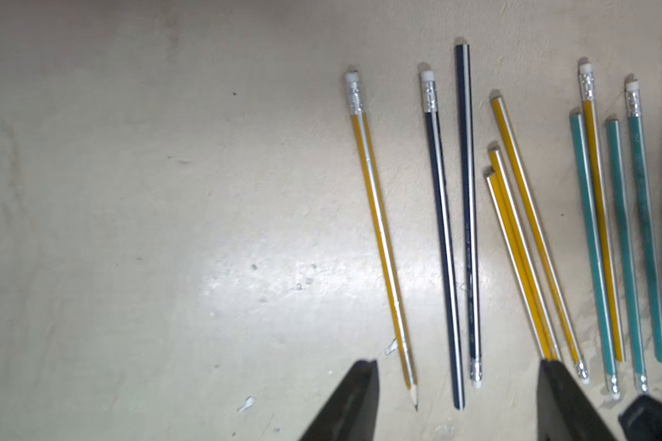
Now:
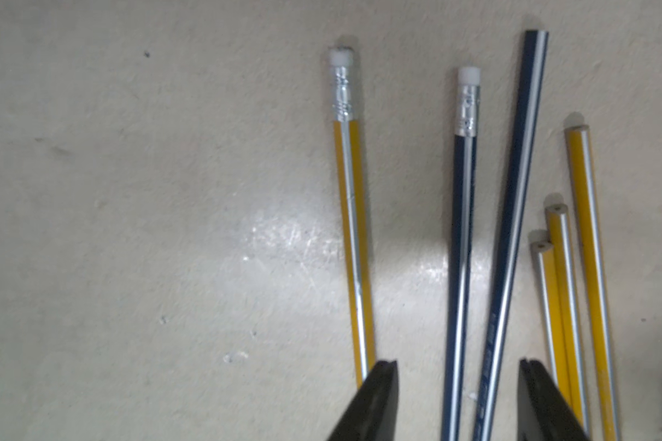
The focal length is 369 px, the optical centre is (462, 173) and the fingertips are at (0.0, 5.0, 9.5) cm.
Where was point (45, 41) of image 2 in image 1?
[173, 95]
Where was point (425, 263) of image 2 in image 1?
[419, 199]
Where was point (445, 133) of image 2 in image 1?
[418, 113]
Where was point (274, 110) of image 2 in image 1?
[314, 116]
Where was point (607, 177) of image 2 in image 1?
[520, 125]
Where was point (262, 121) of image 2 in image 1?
[307, 124]
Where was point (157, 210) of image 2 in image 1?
[246, 190]
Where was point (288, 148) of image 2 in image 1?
[324, 138]
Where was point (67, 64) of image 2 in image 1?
[186, 107]
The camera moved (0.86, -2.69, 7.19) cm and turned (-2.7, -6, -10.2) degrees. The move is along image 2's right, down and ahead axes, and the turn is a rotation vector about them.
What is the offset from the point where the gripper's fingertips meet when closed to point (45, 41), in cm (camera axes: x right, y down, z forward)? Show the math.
In image 1: (173, 95)
Lens distortion: small
With the camera's turn undone = (173, 95) rotated by (2.7, 6, 10.2) degrees = (246, 39)
Disparity in x = 246 − 45 = 201 px
Pixels from centre = 246 − 462 = -216 px
Depth = (focal length × move right − pixels from centre × move ahead) / disparity = (369 × 0.86 − (-216) × 7.19) / 201 = (317.34 − (-1553.04)) / 201 = 1870.38 / 201 = 9.3 cm
Right of the camera ≈ -10.6 cm
Down from the camera ≈ -3.1 cm
Offset = (right, down, depth) − fingertips = (-10.6, -3.1, 9.3) − (0.0, 5.0, 9.5) = (-10.6, -8.1, -0.2) cm
Between the fingers? no
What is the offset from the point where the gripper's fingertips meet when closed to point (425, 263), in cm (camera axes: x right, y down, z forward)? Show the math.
In image 1: (419, 199)
Lens distortion: small
With the camera's turn undone = (419, 199) rotated by (2.7, 6, 10.2) degrees = (455, 177)
Disparity in y = 177 − 263 = -86 px
Pixels from centre = 177 − 173 = 4 px
Depth = (focal length × move down − pixels from centre × move ahead) / disparity = (369 × (-2.69) − 4 × 7.19) / (-86) = (-992.61 − 28.76) / (-86) = -1021.37 / (-86) = 11.9 cm
Right of the camera ≈ -1.2 cm
Down from the camera ≈ 2.7 cm
Offset = (right, down, depth) − fingertips = (-1.2, 2.7, 11.9) − (0.0, 5.0, 9.5) = (-1.2, -2.3, 2.4) cm
Between the fingers? no
